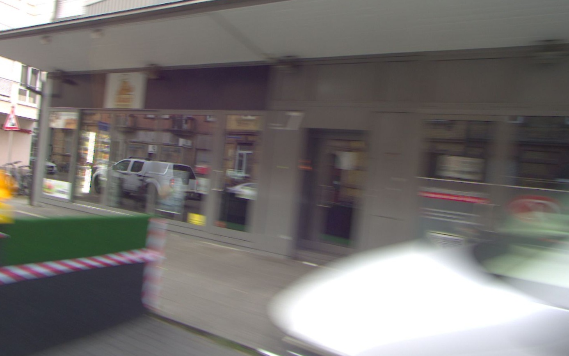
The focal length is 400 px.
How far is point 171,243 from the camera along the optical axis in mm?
7451

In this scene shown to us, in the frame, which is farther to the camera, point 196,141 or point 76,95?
point 196,141

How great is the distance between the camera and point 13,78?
21.7 meters

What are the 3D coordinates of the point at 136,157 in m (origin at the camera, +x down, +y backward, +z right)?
(-0.67, -13.09, -5.00)

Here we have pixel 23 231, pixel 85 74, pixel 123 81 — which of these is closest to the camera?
pixel 23 231

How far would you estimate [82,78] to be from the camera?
971cm

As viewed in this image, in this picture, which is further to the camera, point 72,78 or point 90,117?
point 90,117

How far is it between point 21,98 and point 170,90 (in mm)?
19377

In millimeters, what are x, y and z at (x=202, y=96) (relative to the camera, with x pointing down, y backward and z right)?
(-1560, -8029, -1697)

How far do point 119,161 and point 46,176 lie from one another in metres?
2.52

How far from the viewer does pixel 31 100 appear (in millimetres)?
22955

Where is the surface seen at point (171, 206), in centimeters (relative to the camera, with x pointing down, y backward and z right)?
(57, -832, -244)

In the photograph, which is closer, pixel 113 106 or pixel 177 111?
pixel 177 111

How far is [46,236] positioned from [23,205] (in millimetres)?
4463

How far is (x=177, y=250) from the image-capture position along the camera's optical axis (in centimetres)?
691

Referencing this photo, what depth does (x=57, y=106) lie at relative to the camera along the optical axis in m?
10.1

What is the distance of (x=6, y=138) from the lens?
77.9ft

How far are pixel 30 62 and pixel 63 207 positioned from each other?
11.5ft

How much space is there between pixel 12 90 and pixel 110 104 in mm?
17156

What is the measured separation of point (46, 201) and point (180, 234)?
15.2ft

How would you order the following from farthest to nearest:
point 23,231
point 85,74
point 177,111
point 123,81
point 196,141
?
point 196,141 → point 85,74 → point 123,81 → point 177,111 → point 23,231

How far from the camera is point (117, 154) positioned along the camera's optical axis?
9.31 meters

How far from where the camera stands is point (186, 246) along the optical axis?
736cm
